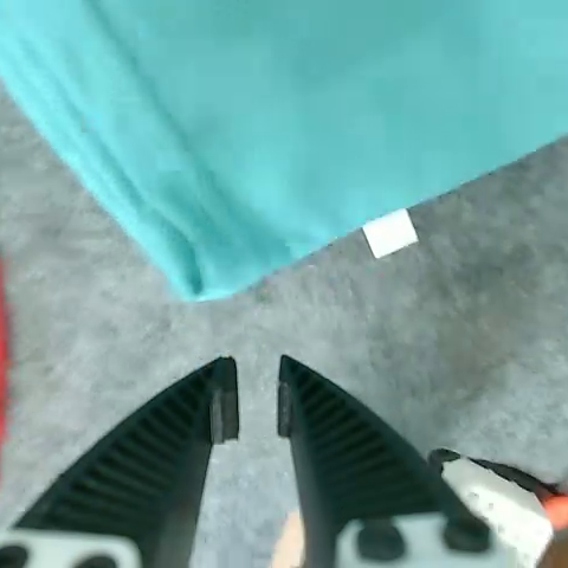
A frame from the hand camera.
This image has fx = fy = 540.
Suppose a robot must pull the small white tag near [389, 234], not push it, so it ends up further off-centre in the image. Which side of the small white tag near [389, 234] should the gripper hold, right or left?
right
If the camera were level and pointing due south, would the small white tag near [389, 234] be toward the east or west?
west
